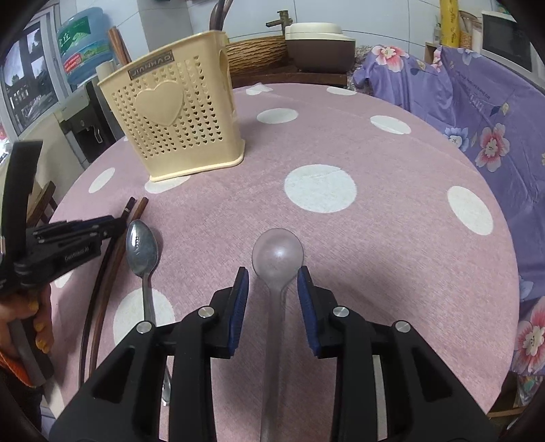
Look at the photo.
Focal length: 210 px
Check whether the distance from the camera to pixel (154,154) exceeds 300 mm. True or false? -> False
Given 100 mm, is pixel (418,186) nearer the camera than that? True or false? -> False
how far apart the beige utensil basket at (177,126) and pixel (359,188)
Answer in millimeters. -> Around 197 mm
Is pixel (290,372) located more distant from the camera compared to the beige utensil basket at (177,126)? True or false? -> False
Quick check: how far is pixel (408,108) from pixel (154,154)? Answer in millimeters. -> Around 692 mm
